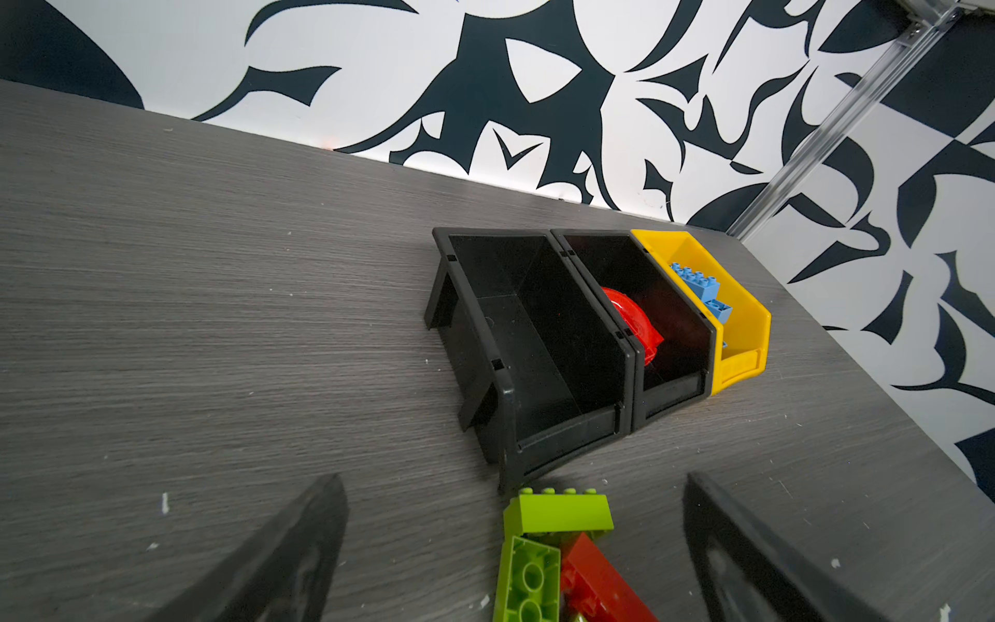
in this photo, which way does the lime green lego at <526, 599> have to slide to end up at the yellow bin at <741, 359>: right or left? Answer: right
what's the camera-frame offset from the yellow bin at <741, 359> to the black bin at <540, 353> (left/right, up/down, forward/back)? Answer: 22.5 centimeters left, 1.4 centimeters up, 4.7 centimeters back
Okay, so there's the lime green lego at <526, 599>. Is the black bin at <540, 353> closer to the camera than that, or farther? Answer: farther
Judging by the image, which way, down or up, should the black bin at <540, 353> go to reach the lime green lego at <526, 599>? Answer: down
